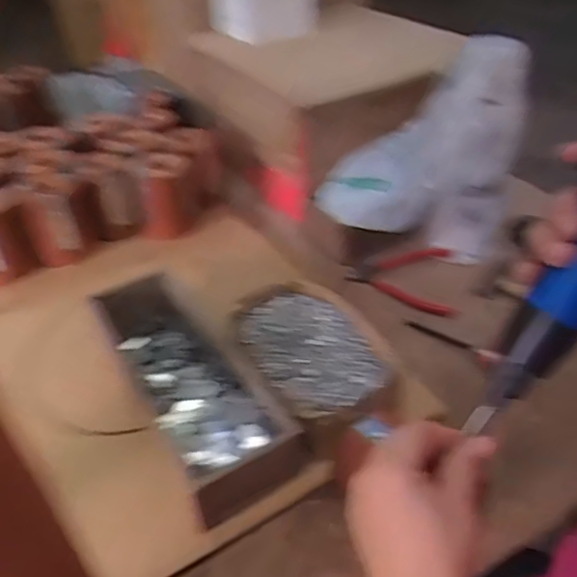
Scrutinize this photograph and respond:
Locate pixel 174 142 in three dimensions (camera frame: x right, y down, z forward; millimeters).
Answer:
(-161, -206, 812)

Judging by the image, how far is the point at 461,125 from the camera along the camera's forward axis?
2.140ft

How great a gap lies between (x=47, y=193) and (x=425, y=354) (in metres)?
0.494

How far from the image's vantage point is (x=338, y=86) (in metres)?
0.961

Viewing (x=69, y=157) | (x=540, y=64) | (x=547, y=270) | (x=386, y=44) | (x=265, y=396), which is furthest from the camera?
(x=386, y=44)

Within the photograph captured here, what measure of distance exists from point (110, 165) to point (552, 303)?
619 millimetres

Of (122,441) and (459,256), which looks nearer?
(122,441)

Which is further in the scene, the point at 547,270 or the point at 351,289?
the point at 351,289

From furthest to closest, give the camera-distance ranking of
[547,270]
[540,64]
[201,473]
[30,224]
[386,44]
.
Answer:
[386,44], [30,224], [540,64], [201,473], [547,270]

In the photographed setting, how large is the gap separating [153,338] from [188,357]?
5.3 cm

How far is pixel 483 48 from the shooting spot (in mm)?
628

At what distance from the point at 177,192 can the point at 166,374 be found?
0.307 metres

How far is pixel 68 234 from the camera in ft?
2.448

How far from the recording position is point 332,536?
47.2 cm

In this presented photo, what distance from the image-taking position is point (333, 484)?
0.491m

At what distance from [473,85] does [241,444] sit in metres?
0.460

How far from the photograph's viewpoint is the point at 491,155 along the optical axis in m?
0.674

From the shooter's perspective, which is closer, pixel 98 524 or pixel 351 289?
pixel 98 524

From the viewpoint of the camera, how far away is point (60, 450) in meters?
0.539

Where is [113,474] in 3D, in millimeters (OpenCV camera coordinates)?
(-164, 173, 538)

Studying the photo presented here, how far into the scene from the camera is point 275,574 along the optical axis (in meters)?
0.453

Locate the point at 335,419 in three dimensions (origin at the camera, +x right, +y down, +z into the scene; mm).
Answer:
(40, 111, 488)

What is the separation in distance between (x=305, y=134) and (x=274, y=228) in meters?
0.152
